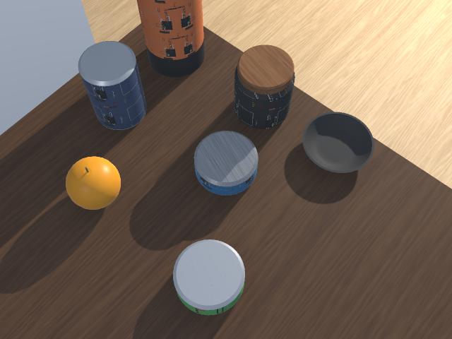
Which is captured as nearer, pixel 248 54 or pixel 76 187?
pixel 76 187

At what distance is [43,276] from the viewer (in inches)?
24.98

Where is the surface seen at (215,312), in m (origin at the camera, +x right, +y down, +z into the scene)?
(-0.013, 0.167, 0.598)

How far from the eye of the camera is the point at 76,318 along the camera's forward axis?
61.0 cm

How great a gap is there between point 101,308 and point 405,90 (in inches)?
57.09

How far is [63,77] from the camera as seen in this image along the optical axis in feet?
4.002

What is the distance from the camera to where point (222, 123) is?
2.432 feet

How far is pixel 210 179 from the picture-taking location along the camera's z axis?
66.0 centimetres

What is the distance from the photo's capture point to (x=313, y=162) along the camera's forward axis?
2.260ft

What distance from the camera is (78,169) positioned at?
0.635m

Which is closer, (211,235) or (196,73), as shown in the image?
(211,235)

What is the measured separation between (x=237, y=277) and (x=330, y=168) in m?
0.205

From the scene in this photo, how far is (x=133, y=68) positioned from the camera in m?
0.653

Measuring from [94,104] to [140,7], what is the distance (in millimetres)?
142

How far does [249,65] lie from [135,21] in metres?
1.362

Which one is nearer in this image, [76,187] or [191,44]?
[76,187]

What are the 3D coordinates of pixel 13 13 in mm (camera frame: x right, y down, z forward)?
(-412, -303, 997)
